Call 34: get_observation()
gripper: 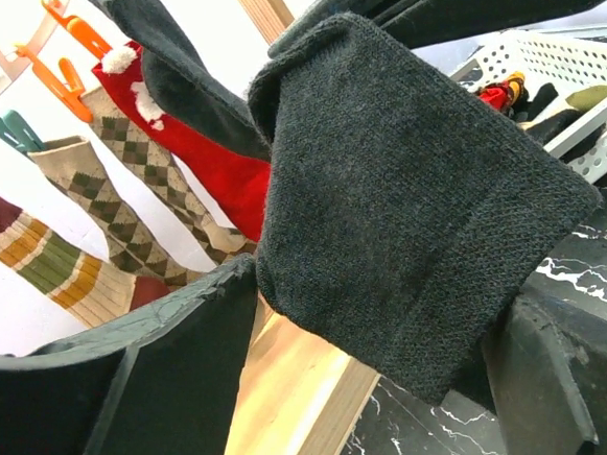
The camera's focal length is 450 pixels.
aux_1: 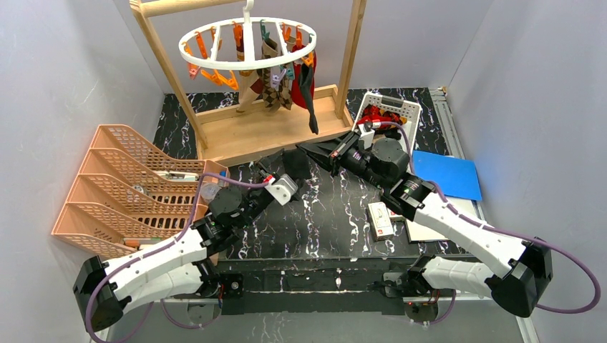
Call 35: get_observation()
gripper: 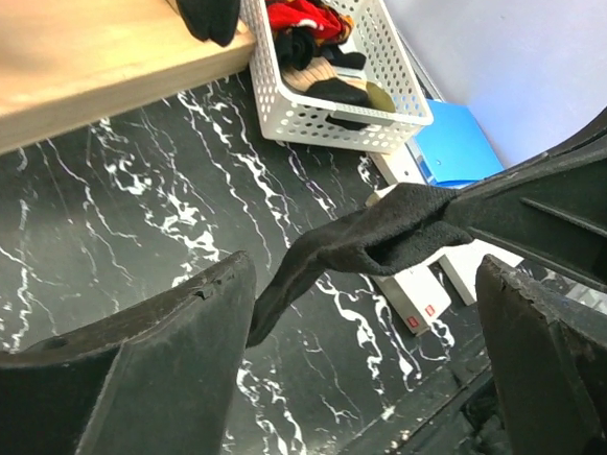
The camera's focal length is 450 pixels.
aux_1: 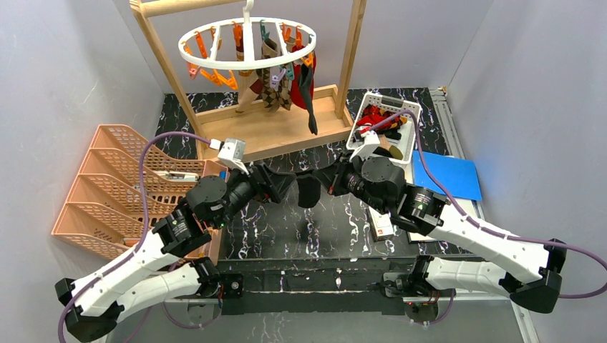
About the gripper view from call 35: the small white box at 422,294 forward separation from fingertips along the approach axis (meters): 0.18
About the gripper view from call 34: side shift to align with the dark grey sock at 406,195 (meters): right 0.01
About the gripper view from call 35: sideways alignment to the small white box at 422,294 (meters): right 0.06
